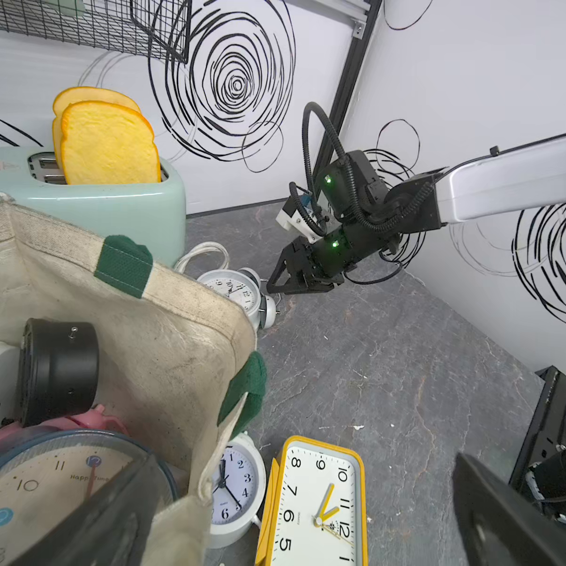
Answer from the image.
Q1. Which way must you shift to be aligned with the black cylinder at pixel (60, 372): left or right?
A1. Left!

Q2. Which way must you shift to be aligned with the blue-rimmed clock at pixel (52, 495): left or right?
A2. Left!

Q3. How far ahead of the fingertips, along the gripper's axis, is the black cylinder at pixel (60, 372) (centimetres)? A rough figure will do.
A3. Approx. 14 cm.

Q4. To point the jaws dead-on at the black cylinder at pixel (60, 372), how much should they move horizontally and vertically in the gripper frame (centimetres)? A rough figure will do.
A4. To line the gripper up with the black cylinder at pixel (60, 372) in its own frame, it should move 20 cm to the left and 9 cm down.

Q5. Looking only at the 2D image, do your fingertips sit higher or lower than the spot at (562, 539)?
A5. The fingertips are higher in the 2D image.

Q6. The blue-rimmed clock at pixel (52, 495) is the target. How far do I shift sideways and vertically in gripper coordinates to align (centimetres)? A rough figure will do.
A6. It's 17 cm to the left and 12 cm down in the gripper's frame.

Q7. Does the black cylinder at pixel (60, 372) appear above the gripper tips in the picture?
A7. Yes.

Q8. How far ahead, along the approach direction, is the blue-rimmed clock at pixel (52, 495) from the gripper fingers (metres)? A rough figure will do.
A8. I'd say 0.06 m.

